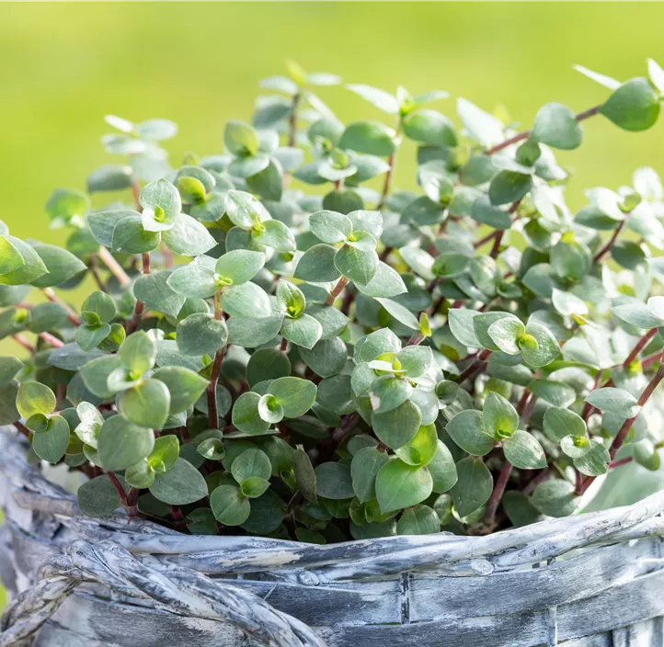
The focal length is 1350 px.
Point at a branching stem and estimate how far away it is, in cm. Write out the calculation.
Position in the image: (528, 132)
Opposite edges: (485, 152), (601, 107)
Span in pixels = √((601 − 485)² + (152 − 107)²) = 124 px
True span ≈ 3.1 cm
Depth = focal length × true span / span in pixels = 1350 × 3.1 / 124 = 33.8 cm
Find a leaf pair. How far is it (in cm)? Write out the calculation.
Position in the image: (244, 489)
Opposite edges: (221, 522), (263, 451)
Span in pixels = √((263 − 221)² + (522 − 451)²) = 82 px
True span ≈ 1.7 cm
Depth = focal length × true span / span in pixels = 1350 × 1.7 / 82 = 28.0 cm
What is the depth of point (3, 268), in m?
0.27
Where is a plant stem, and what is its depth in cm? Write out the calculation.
Position in the image: (214, 371)
Opposite edges: (212, 428), (218, 290)
Span in pixels = √((218 − 212)² + (428 − 290)²) = 138 px
True span ≈ 2.9 cm
Depth = focal length × true span / span in pixels = 1350 × 2.9 / 138 = 28.4 cm
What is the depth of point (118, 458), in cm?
24.5
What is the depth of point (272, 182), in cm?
33.0
